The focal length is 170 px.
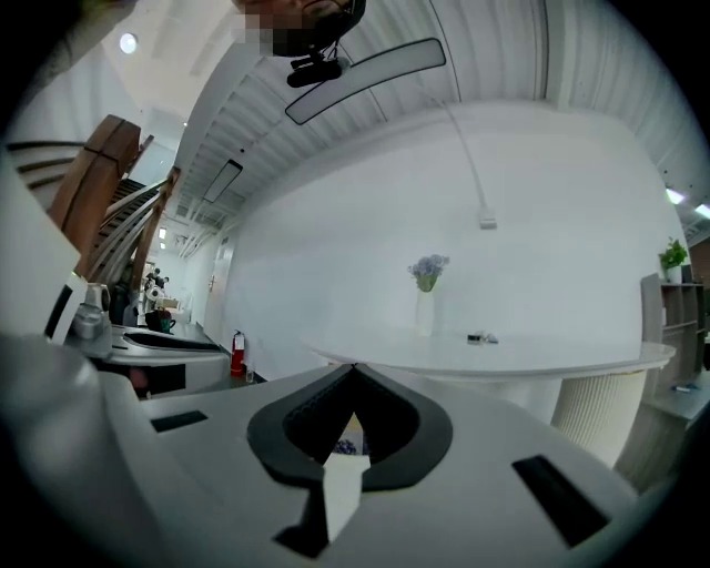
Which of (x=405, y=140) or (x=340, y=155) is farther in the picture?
(x=340, y=155)

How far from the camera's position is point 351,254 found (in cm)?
108.5

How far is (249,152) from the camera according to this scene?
5.329 ft

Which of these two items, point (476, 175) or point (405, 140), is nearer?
point (476, 175)

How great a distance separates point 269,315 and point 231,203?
2.565 m

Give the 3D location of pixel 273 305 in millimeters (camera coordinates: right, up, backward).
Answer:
(-730, -192, -1438)

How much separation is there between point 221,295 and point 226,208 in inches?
63.89

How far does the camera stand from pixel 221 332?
205.3 cm

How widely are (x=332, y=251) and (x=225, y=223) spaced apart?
337.7 cm

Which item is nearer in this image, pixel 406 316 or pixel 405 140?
pixel 406 316

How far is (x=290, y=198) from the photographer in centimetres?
167.7

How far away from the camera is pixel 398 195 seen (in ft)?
3.220

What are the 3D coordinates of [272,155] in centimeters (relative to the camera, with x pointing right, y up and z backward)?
(-104.5, 165.3, -172.3)

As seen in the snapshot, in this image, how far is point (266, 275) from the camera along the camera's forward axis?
159.6cm

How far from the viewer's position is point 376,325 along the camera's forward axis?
35.53 inches

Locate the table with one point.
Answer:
(498,356)

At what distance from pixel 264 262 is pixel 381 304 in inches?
54.50

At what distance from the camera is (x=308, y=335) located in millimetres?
1145
